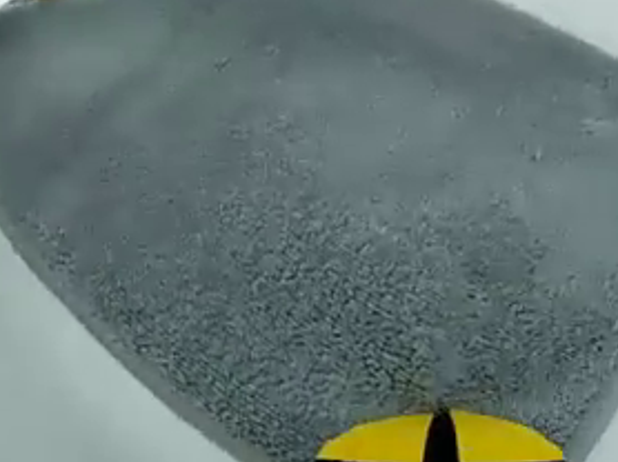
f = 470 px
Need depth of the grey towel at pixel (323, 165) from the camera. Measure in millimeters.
151 mm.
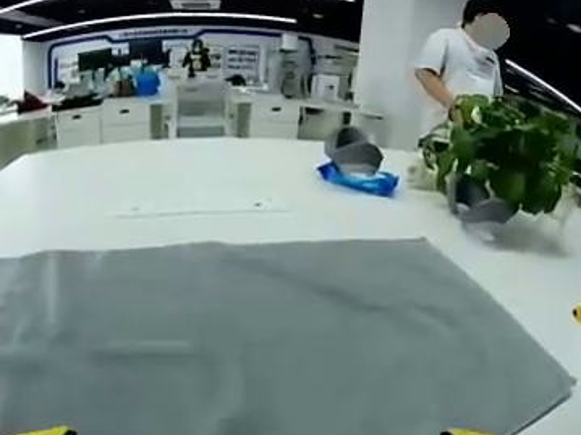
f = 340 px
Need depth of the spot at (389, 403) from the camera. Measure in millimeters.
232 mm.
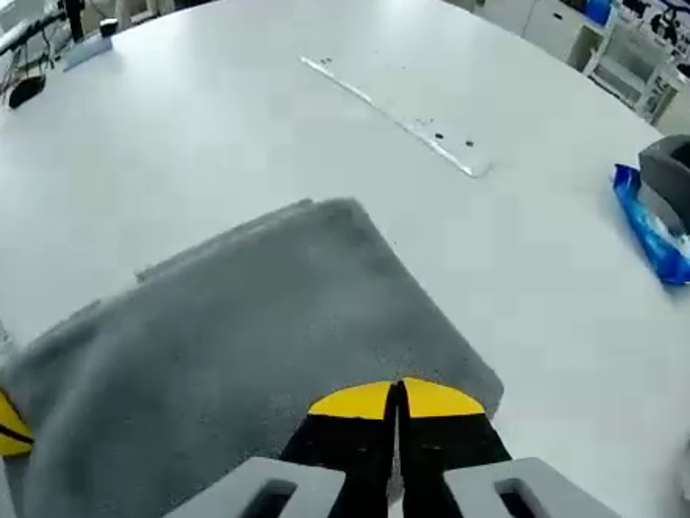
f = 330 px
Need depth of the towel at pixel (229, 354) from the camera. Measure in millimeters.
172 mm.
